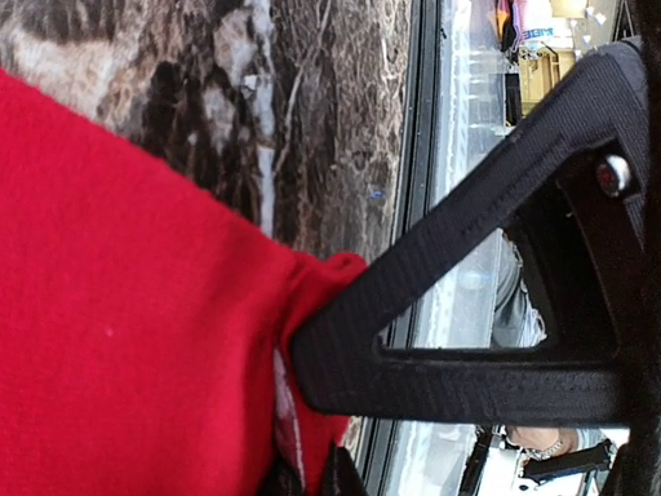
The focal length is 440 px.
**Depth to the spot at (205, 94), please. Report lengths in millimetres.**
I'd say 66 mm.

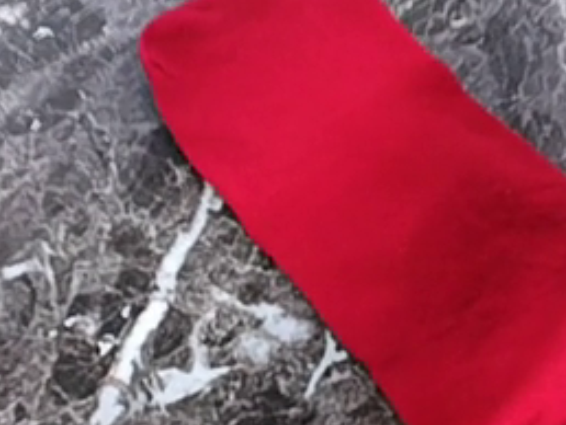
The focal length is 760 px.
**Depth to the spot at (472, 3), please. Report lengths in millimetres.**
I'd say 241 mm.

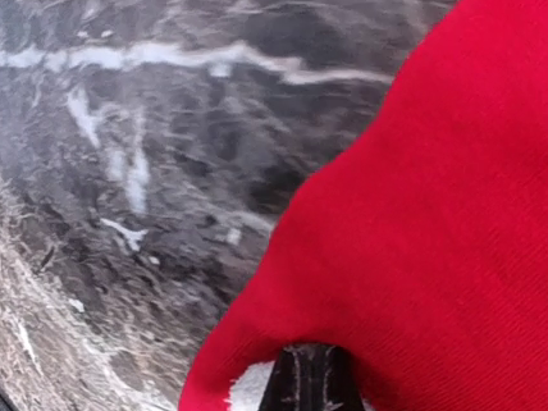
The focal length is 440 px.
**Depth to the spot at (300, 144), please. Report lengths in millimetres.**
I'd say 83 mm.

